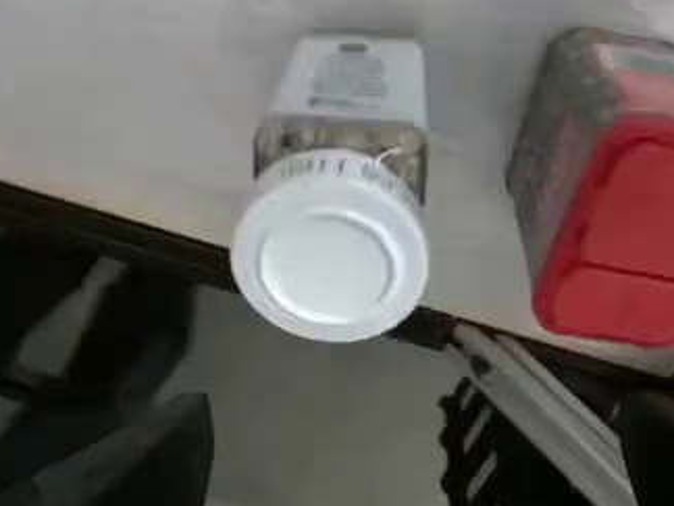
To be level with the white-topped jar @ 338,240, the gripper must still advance 0.049 m.
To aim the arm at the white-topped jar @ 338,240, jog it 0.015 m left and 0.016 m up.
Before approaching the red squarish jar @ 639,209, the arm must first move 0.059 m right and 0.019 m up.
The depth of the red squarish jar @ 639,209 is 0.167 m.
